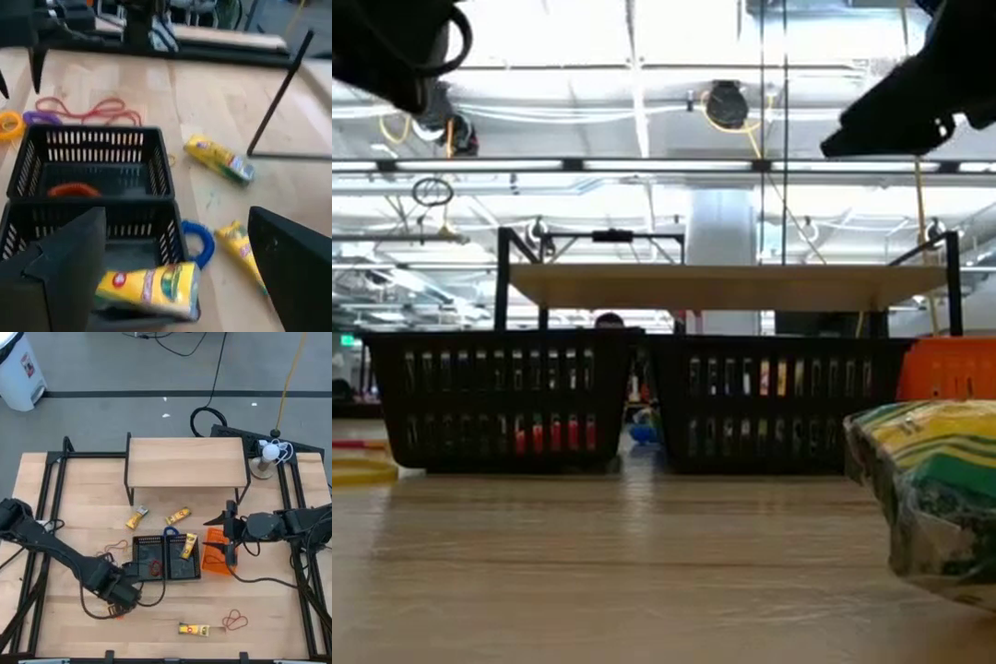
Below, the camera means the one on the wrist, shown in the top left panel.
**Question:** Along the tool's pointing axis, how far past the tip is the yellow packet at (x=150, y=287)?
**Answer:** approx. 80 millimeters

**Question:** Calculate the gripper-frame translation, excluding approach, that aligns the gripper with the yellow packet at (x=150, y=287).
**Answer:** left: 8 millimeters, down: 106 millimeters

